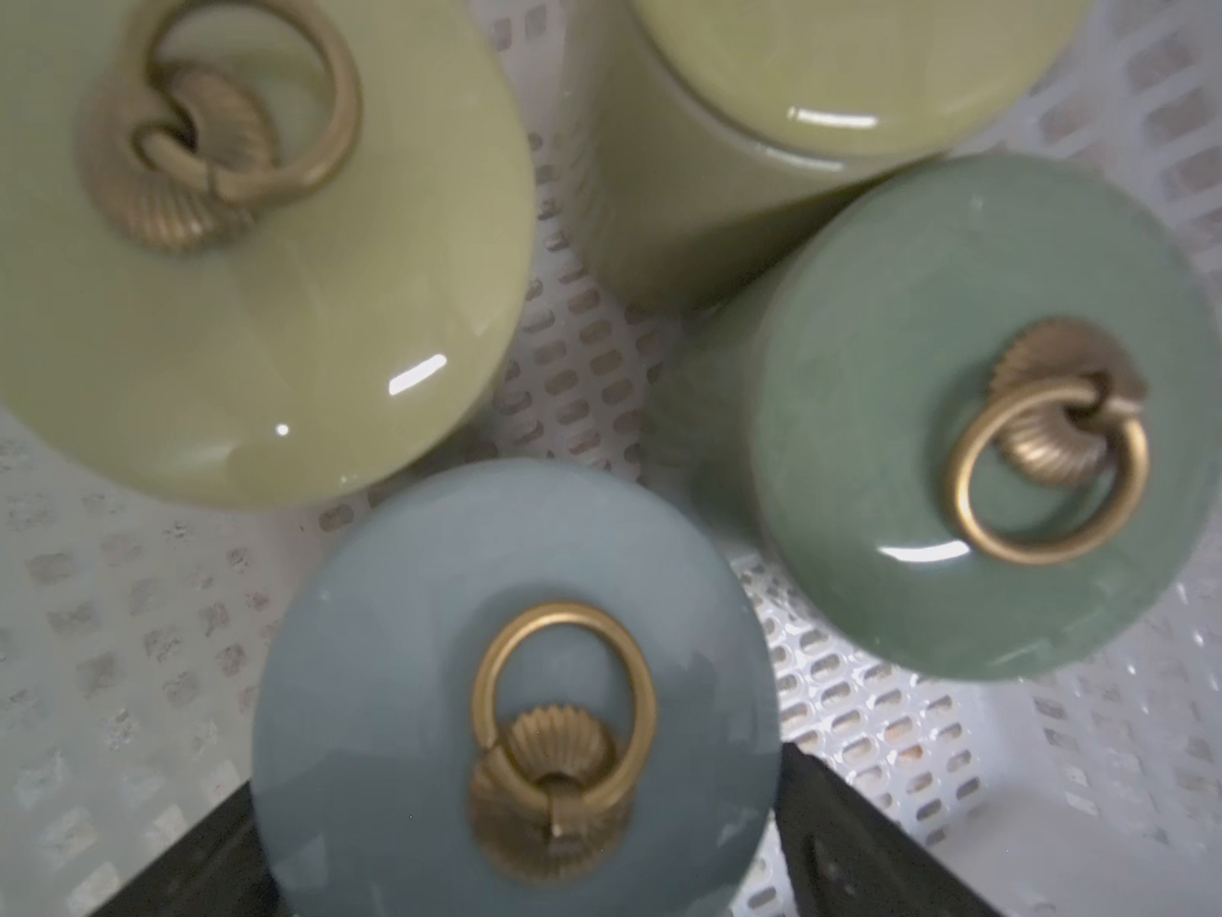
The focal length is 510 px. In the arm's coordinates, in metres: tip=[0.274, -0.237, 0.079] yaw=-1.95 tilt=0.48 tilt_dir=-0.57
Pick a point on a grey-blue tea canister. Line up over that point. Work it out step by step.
Grey-blue tea canister: at (518, 746)
Spot straight below the gripper: (551, 764)
Gap right in the image ~ -0.007 m
Gap up in the image ~ 0.018 m
Image right, in the arm's axes = (cos(yaw), sin(yaw)) = (cos(-1.95), sin(-1.95)) = (-0.370, -0.929)
Image up, in the arm's axes = (-sin(yaw), cos(yaw)) = (0.929, -0.370)
Move = gap right * image right + gap up * image up = -0.007 * (-0.370, -0.929) + 0.018 * (0.929, -0.370) = (0.019, 0.000) m
New position = tip + move = (0.274, -0.237) + (0.019, 0.000) = (0.293, -0.237) m
Distance to move = sqrt(0.019**2 + 0.000**2) = 0.019 m
Lined up before moving (within 0.02 m)? 0.019 < 0.02, so yes
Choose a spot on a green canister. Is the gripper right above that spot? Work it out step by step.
Green canister: at (946, 412)
Spot straight below the gripper: (551, 764)
Gap right in the image ~ 0.057 m
Gap up in the image ~ 0.059 m
Image right, in the arm's axes = (cos(yaw), sin(yaw)) = (cos(-1.95), sin(-1.95)) = (-0.370, -0.929)
Image up, in the arm's axes = (-sin(yaw), cos(yaw)) = (0.929, -0.370)
Move = gap right * image right + gap up * image up = 0.057 * (-0.370, -0.929) + 0.059 * (0.929, -0.370) = (0.034, -0.075) m
New position = tip + move = (0.274, -0.237) + (0.034, -0.075) = (0.308, -0.312) m
Distance to move = sqrt(0.034**2 + (-0.075)**2) = 0.082 m
Lined up (within 0.02 m)? 0.082 >= 0.02, so no
